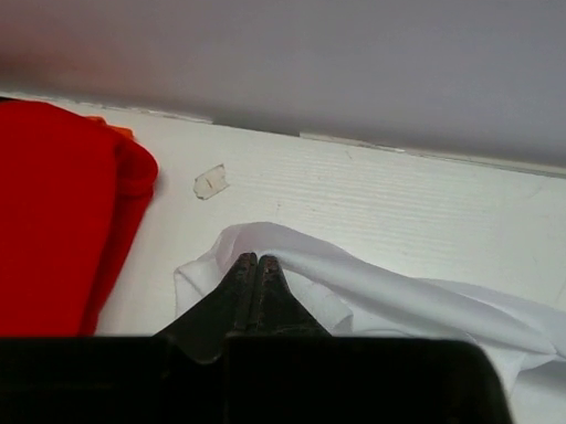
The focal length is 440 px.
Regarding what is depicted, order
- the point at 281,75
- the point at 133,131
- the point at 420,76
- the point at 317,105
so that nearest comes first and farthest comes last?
1. the point at 420,76
2. the point at 281,75
3. the point at 317,105
4. the point at 133,131

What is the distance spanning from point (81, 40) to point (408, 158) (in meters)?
0.255

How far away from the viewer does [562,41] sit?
0.229m

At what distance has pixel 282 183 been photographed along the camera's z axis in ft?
1.123

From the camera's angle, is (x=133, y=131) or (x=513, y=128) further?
(x=133, y=131)

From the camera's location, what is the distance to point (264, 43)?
0.268 m

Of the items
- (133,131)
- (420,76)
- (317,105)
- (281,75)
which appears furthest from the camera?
(133,131)

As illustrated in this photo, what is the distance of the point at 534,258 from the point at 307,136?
195mm

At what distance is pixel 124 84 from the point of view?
33.9 cm

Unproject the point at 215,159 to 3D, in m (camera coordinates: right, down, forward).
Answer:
(-0.055, -0.042, 0.351)

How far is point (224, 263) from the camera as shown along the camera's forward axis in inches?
12.50

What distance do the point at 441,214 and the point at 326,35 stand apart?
16.1 centimetres

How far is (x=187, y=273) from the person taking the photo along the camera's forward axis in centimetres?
31.9

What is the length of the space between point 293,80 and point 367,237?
0.127m

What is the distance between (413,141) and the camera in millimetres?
350

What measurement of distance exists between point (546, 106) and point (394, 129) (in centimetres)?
10.2

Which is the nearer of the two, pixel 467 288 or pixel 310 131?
pixel 467 288

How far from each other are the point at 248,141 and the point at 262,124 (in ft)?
0.068

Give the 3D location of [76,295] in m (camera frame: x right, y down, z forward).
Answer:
(-0.129, 0.052, 0.268)

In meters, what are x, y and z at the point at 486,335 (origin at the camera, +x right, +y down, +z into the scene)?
(0.126, 0.076, 0.267)

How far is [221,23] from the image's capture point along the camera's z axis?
10.16 inches

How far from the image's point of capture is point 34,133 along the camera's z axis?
11.02 inches

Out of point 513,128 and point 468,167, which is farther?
point 468,167
